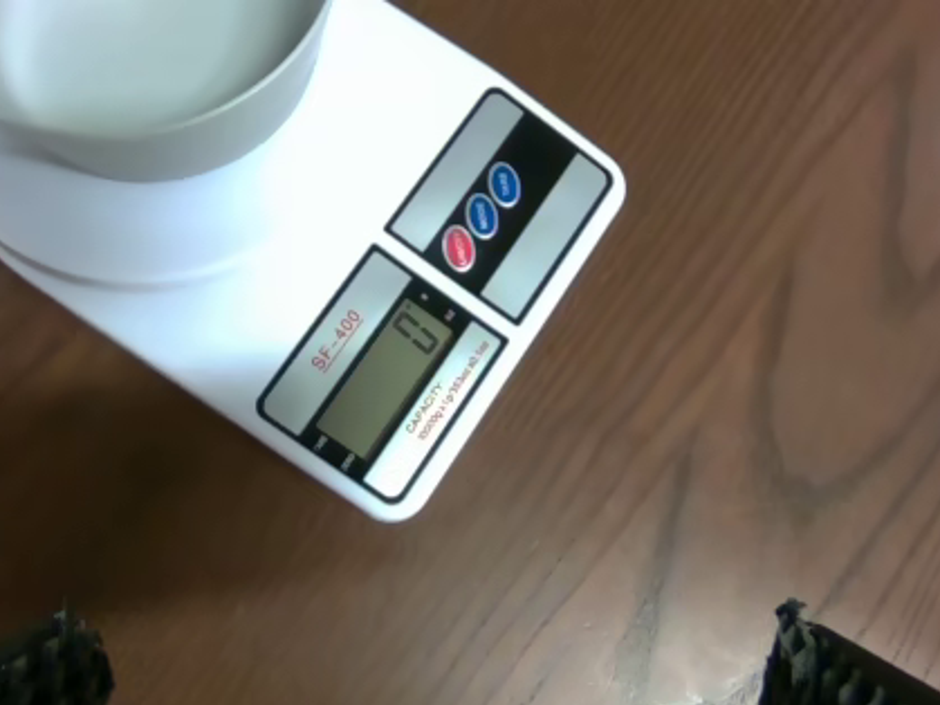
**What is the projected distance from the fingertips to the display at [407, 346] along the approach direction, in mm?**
153

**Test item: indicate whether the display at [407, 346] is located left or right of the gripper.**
left

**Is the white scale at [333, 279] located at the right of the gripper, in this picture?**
No.

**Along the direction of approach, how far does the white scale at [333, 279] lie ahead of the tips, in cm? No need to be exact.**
16

